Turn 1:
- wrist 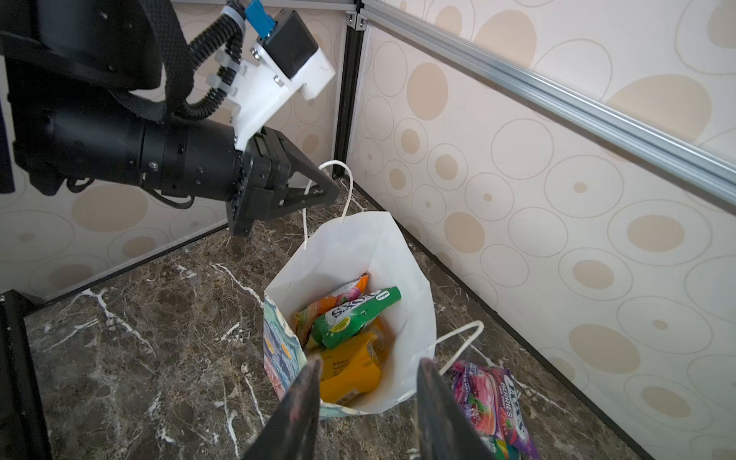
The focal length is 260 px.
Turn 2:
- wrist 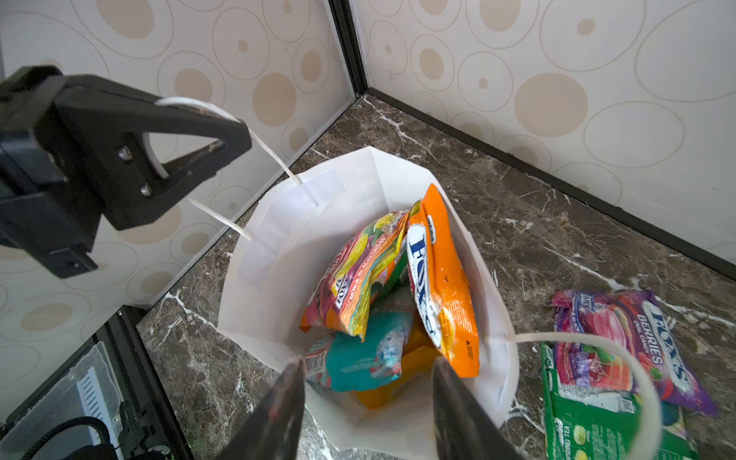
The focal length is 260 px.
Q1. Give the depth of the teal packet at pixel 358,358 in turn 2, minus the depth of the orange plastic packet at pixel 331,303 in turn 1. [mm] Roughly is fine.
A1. -206 mm

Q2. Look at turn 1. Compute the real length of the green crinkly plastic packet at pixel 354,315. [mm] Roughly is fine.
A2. 142 mm

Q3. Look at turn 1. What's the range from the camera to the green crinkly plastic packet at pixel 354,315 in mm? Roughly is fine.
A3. 368 mm

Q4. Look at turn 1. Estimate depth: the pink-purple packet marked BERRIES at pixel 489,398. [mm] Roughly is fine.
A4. 449 mm

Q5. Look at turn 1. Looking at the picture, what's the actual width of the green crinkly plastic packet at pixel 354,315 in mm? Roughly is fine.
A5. 40 mm

